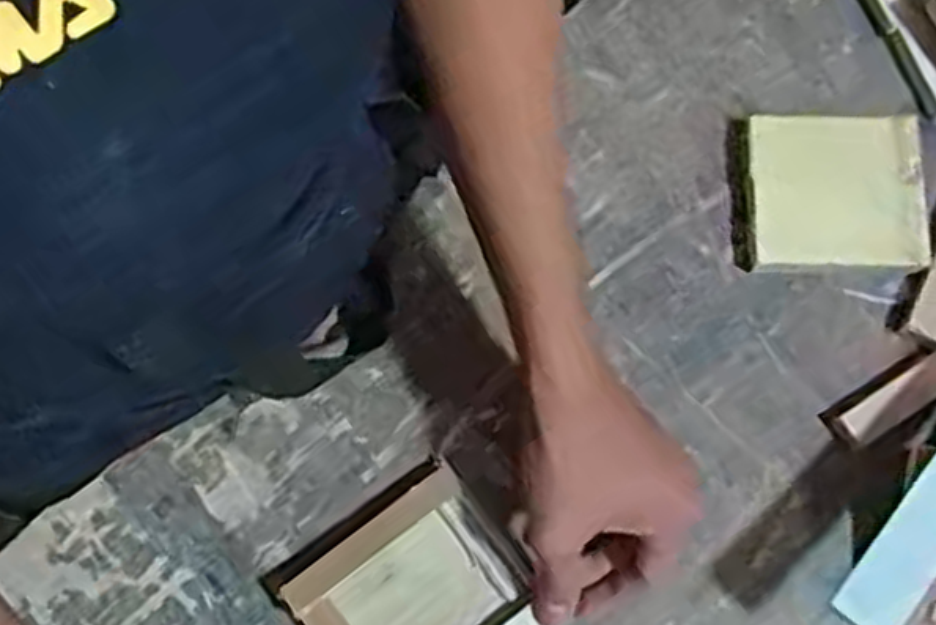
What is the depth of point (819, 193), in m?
0.59
